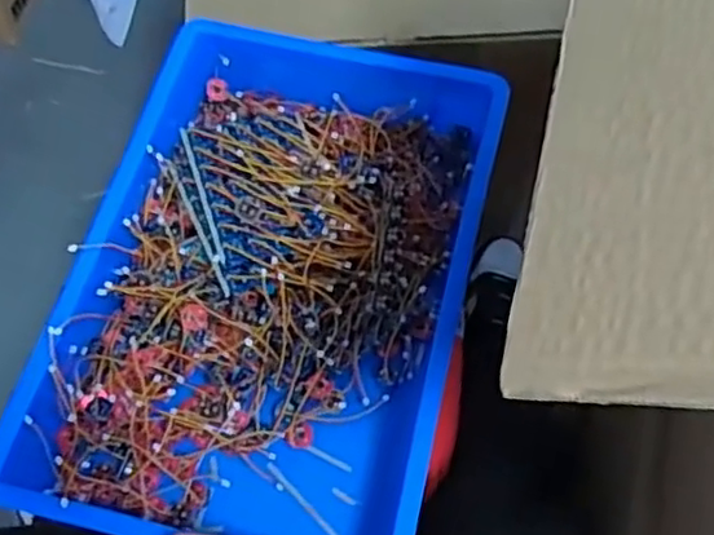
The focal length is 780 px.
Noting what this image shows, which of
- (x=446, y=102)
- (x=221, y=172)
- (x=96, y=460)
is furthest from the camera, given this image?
(x=446, y=102)

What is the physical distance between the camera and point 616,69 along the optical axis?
304mm

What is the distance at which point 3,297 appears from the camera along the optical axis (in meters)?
1.243

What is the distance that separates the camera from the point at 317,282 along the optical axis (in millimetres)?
620

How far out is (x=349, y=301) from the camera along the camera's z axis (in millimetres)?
621

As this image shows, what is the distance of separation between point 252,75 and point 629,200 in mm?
515

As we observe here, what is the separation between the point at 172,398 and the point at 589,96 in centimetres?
40.3

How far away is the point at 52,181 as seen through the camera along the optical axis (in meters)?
1.341

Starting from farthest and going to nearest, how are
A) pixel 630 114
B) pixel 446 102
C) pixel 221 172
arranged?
pixel 446 102 > pixel 221 172 > pixel 630 114

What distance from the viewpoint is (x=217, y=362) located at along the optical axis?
2.028 ft

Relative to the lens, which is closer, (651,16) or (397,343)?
(651,16)

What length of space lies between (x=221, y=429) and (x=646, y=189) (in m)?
0.402

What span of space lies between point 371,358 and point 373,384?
0.020 metres

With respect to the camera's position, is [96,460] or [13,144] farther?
[13,144]

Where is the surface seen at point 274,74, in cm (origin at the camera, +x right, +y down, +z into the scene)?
(-7.7, -17.9, 73.1)

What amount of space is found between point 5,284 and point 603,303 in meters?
1.182

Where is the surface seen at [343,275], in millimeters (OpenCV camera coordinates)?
(-11, 7, 625)

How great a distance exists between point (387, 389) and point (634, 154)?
367 millimetres

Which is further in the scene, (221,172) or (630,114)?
(221,172)

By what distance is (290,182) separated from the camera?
637mm

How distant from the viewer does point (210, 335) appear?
0.615 meters

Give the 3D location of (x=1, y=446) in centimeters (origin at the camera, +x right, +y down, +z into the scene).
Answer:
(-24.4, 12.3, 52.4)

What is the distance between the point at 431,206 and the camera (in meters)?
0.671
